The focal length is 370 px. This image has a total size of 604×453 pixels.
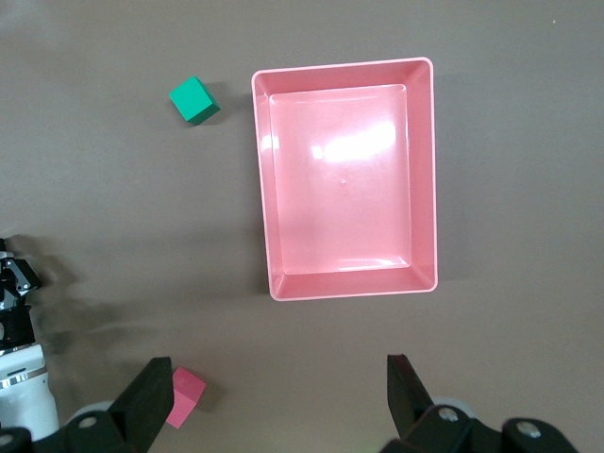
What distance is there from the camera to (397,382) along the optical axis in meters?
0.131

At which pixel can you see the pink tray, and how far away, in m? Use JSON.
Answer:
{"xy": [344, 69], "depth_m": 0.497}

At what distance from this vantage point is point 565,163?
583 mm

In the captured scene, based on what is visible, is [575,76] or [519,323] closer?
[575,76]

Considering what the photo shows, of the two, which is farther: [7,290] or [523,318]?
[523,318]

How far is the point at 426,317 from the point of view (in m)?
0.632

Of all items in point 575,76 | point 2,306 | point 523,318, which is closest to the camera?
point 2,306

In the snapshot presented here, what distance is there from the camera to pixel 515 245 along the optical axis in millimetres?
607

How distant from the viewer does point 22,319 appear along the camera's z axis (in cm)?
53.9

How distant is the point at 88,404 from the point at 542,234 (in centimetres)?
86.6

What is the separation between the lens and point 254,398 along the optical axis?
66.6 cm

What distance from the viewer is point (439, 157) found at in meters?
0.588

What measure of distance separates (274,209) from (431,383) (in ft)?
1.376

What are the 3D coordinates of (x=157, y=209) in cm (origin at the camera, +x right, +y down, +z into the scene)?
(-24.9, -3.2, 61.6)

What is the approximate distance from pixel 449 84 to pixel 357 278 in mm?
340

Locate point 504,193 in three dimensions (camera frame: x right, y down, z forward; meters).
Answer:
(0.328, -0.056, 0.594)

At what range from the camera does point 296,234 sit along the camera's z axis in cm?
61.6

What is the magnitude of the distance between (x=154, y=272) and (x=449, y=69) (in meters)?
0.590
